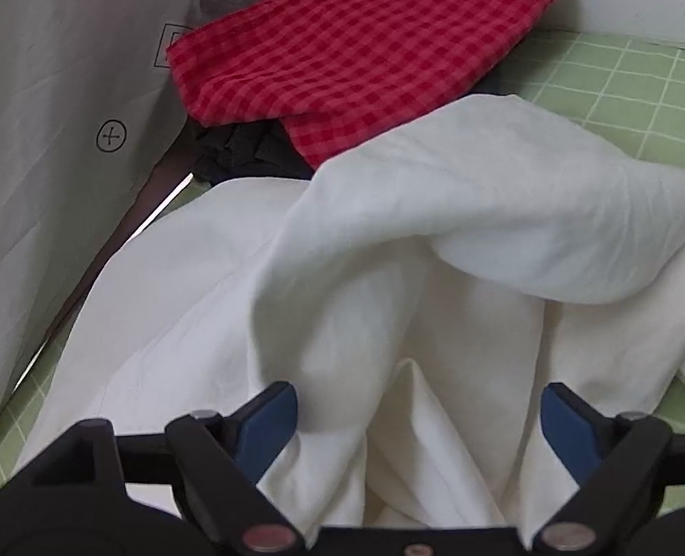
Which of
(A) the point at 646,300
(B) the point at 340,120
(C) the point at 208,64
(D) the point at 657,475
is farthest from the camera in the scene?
(C) the point at 208,64

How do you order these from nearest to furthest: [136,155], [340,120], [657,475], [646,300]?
[657,475] < [646,300] < [340,120] < [136,155]

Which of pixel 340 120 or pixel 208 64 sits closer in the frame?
pixel 340 120

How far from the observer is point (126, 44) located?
34.3 cm

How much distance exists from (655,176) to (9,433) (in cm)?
45.5

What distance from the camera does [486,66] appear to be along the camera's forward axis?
1.015 feet

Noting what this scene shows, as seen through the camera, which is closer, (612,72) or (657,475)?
(657,475)

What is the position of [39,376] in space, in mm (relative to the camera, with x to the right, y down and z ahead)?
(-254, 81, 365)

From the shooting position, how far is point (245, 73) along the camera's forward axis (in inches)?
13.13

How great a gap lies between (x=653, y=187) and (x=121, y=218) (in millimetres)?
397

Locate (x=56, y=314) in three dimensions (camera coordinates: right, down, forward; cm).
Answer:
(-24.3, 3.1, 38.3)

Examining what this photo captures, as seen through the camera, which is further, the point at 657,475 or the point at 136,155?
the point at 136,155

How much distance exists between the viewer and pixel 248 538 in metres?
0.057

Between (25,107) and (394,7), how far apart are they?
27.9 centimetres

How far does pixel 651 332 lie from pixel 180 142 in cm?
39.9

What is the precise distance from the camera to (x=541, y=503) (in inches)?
6.78

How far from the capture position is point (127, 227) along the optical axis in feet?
1.372

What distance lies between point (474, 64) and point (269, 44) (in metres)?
0.151

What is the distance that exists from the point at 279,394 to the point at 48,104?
31.4 centimetres

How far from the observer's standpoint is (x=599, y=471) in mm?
67

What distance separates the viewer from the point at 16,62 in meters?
0.278

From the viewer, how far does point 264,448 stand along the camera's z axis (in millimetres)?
109

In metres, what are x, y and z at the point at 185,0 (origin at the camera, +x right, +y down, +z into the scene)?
(-0.139, -0.226, 0.366)
